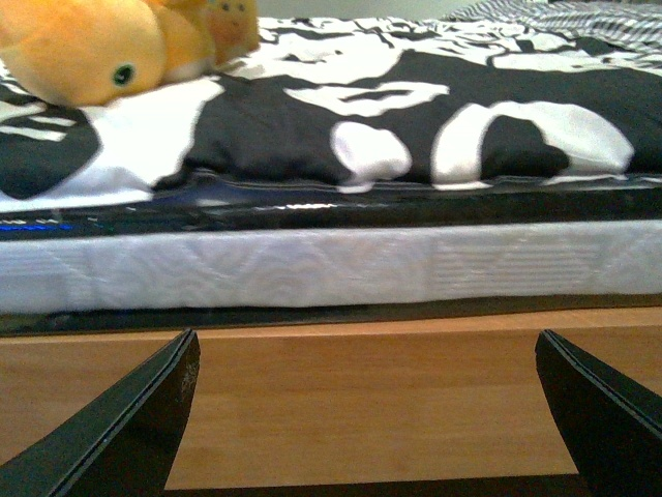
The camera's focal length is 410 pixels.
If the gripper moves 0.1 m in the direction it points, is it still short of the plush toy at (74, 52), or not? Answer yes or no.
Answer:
yes
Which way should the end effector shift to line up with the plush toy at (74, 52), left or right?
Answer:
left
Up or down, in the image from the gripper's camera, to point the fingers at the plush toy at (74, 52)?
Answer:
up
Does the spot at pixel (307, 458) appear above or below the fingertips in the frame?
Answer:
below
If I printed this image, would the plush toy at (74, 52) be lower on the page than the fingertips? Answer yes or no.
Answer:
no
